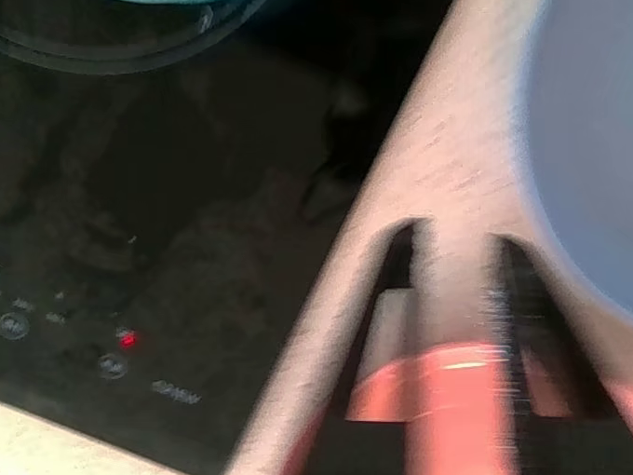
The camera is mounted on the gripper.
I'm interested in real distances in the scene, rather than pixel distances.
Can you measure point x=612, y=208 to point x=85, y=208?
22.8 cm
What's the distance to point x=163, y=32 from the camera position?
25.4 cm
How far is it from point x=234, y=157 over to point x=484, y=198?
10.9 cm
